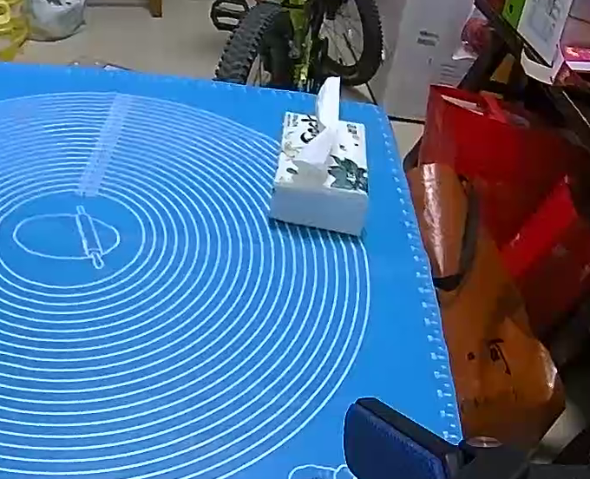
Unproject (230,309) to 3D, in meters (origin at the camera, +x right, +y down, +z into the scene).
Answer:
(-0.054, 0.058, 0.539)

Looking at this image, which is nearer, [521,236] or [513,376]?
[513,376]

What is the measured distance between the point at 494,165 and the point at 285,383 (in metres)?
0.92

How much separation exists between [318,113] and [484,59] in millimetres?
926

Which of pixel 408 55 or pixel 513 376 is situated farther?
pixel 408 55

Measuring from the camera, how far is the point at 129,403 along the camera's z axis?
1.474 feet

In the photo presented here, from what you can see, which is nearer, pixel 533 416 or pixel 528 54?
pixel 533 416

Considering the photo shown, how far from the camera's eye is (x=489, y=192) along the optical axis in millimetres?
1277

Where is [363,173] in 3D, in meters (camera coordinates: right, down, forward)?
(0.068, -0.065, 0.638)

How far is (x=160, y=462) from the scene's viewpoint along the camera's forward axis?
0.42 m

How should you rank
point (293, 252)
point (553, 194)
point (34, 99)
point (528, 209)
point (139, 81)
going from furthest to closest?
point (528, 209) > point (553, 194) > point (139, 81) > point (34, 99) > point (293, 252)

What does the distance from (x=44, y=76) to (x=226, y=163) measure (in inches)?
11.80

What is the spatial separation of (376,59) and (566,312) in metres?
0.95

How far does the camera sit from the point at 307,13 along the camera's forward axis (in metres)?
1.17

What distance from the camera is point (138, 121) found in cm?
74.1

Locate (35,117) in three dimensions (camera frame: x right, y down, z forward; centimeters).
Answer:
(-30.4, -14.8, 71.5)

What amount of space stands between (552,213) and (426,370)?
626mm

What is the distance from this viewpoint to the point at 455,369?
0.85 meters

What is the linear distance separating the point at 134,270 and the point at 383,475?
0.46 metres

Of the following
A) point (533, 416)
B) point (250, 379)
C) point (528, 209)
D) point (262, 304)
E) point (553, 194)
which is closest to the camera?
point (250, 379)

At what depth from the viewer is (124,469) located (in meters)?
0.41

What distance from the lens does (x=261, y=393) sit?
480 mm

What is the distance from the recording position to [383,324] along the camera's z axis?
561 millimetres
